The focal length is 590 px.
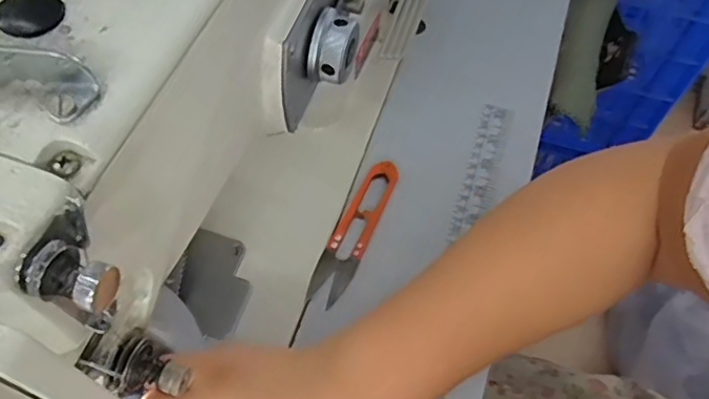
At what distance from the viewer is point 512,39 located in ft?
1.744

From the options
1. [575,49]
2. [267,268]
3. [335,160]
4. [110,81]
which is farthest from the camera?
[575,49]

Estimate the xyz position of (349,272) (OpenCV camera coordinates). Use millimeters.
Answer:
(-3, 50, 396)

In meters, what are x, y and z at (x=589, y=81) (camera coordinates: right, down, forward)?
(0.217, -0.107, 0.554)

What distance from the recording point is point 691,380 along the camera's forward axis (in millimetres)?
902

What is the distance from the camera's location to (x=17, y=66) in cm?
17.0

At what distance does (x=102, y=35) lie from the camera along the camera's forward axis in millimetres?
194

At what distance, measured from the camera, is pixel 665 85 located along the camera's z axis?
77.3cm

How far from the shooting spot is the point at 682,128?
4.971ft

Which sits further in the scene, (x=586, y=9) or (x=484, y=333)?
(x=586, y=9)

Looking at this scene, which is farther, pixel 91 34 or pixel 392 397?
pixel 392 397

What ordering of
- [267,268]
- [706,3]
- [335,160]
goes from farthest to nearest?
[706,3]
[335,160]
[267,268]

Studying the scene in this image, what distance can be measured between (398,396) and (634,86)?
0.650m

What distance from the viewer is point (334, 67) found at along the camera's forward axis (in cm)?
31.0

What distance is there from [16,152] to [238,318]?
231 mm

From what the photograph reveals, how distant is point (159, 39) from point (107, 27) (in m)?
0.017

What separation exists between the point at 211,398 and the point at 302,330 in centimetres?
10.2

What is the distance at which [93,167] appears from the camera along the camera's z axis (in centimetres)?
17.8

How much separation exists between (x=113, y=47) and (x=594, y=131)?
0.809 meters

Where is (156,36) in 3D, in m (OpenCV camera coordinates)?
(-0.065, -0.053, 0.199)

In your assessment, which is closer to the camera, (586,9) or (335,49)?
(335,49)

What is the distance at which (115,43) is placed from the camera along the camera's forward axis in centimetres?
19.3
